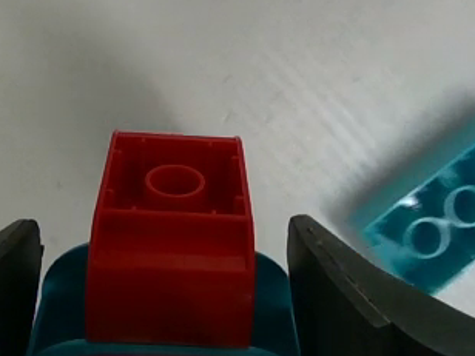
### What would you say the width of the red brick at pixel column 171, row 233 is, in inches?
1.2 inches

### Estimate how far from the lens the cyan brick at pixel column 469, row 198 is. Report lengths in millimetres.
190 millimetres

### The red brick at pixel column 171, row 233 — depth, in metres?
0.113 metres

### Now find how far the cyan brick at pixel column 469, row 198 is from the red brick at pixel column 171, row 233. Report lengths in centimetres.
12.0 centimetres

